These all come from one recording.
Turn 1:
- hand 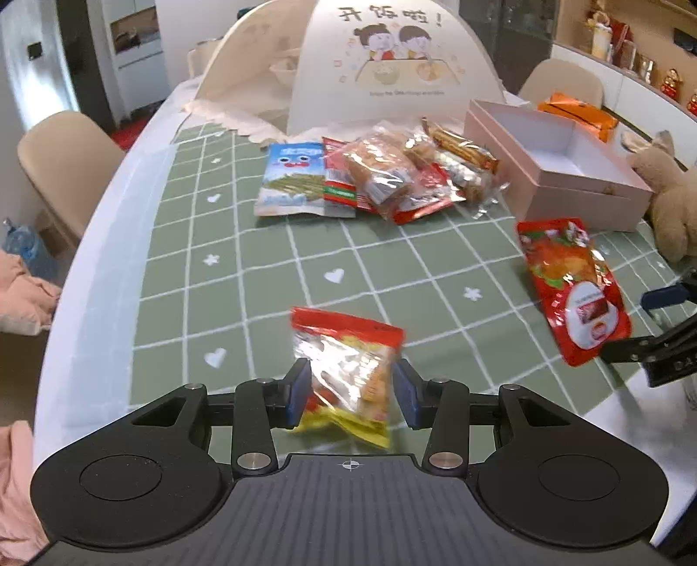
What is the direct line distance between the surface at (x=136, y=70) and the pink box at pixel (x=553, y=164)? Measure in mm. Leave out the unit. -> 4161
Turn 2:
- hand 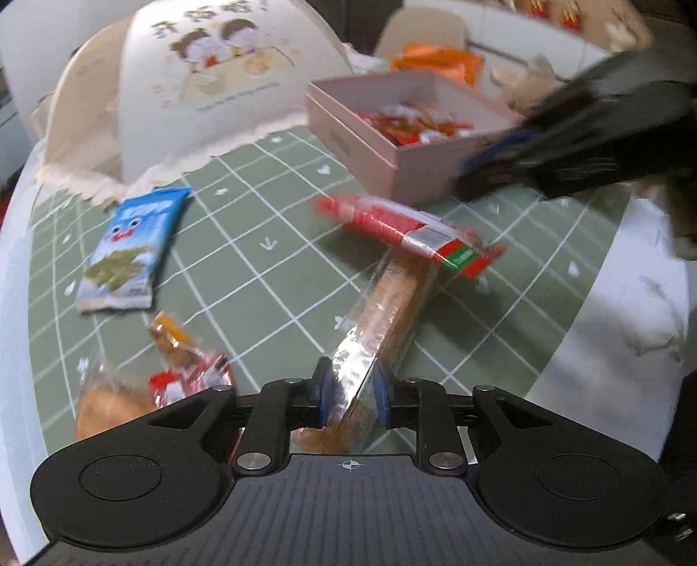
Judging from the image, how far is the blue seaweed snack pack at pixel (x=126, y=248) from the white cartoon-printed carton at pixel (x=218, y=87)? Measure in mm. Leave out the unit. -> 244
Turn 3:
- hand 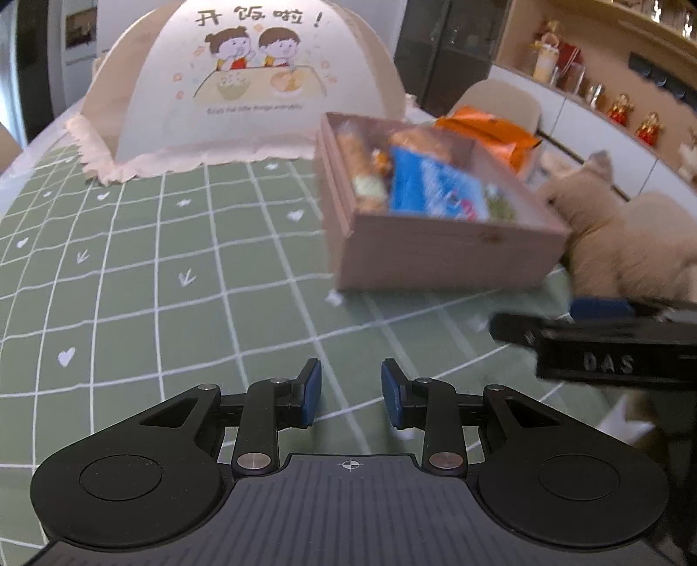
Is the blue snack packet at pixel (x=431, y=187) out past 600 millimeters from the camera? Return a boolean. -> false
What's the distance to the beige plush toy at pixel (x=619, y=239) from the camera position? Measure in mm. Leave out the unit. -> 227
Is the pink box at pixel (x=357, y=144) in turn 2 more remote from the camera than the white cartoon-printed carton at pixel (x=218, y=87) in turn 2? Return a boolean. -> false
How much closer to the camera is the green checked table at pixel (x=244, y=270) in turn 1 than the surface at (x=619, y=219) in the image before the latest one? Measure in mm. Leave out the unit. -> 46
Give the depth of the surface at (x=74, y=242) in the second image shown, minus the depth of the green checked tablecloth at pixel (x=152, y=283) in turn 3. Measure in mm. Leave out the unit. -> 72
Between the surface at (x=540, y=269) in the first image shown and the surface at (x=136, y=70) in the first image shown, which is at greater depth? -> surface at (x=136, y=70) in the first image shown
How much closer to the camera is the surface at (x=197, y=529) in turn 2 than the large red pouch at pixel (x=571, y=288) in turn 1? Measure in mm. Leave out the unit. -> 172
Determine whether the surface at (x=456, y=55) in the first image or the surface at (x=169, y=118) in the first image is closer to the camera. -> surface at (x=456, y=55) in the first image
